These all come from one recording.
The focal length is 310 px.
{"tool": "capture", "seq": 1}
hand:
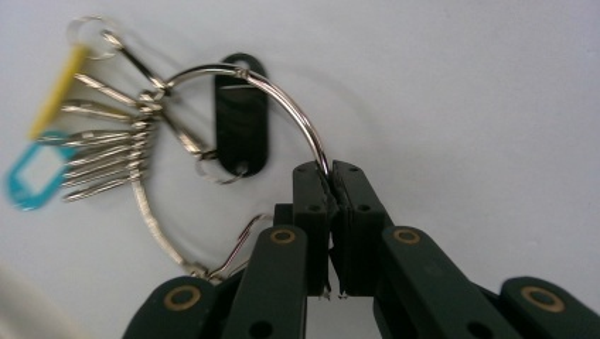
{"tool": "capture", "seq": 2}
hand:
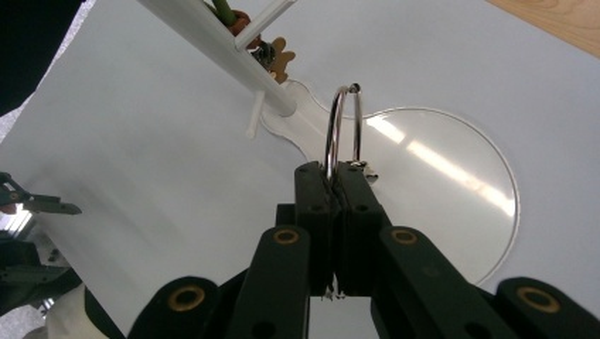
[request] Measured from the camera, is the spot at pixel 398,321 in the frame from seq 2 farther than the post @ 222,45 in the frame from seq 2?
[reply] no
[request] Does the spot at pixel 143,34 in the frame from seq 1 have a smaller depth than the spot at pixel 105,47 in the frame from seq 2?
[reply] yes
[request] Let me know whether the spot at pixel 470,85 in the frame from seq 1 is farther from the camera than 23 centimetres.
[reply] no
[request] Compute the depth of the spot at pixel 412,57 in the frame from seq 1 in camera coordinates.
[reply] 10.9 centimetres
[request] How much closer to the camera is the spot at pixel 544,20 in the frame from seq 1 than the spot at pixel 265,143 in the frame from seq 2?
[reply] 22.1 centimetres
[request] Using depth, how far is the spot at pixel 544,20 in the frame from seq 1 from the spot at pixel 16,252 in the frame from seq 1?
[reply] 25.0 centimetres
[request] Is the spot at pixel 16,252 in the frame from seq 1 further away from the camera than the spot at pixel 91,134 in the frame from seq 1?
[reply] yes
